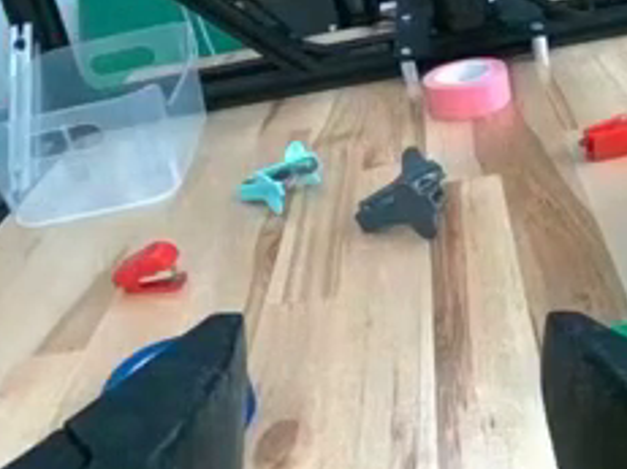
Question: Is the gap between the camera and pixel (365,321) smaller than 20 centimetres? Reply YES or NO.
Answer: NO

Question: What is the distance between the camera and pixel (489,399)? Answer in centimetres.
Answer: Its depth is about 35.9 centimetres.

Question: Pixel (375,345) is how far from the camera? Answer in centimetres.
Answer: 41.0 centimetres, roughly.

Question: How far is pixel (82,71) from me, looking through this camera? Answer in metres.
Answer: Its depth is about 0.767 metres.

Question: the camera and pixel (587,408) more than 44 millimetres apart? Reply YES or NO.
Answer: YES

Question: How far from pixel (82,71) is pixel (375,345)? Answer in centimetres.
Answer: I get 46.7 centimetres.

